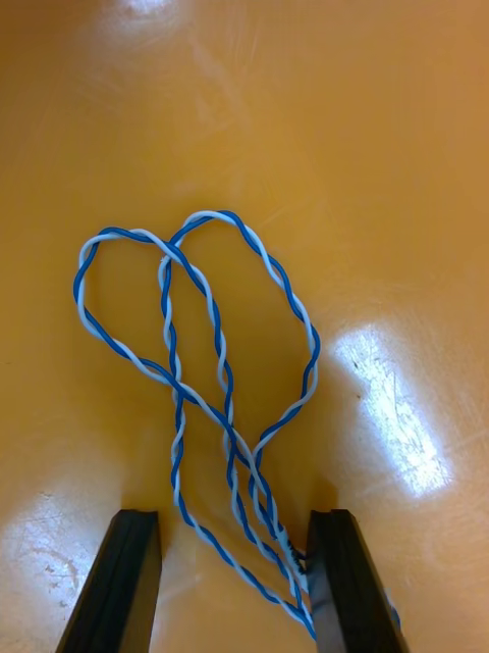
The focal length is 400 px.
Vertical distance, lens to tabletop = 8.6 centimetres.
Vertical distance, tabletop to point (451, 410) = 0.0 centimetres.
